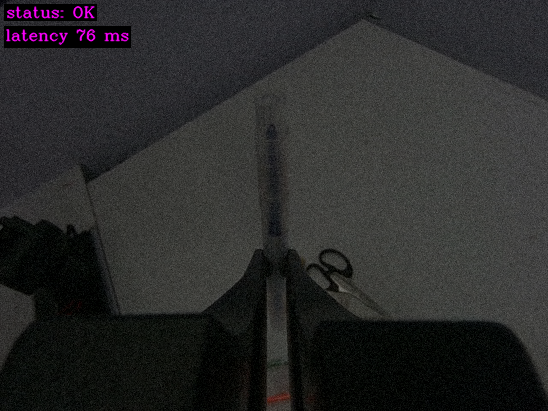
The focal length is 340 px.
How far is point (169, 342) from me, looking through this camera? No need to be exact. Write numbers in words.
three centimetres
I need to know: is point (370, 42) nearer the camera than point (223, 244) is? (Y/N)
N
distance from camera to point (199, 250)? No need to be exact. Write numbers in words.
fifty-one centimetres
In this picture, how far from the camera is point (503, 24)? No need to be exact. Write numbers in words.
fifty-three centimetres
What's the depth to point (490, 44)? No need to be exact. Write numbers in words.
fifty-seven centimetres
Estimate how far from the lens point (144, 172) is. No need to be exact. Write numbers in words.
sixty-four centimetres
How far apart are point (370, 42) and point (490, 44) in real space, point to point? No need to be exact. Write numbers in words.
twenty-three centimetres
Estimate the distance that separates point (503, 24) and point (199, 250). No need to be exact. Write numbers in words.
sixty centimetres
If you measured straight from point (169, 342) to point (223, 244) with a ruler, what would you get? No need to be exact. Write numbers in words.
forty-eight centimetres
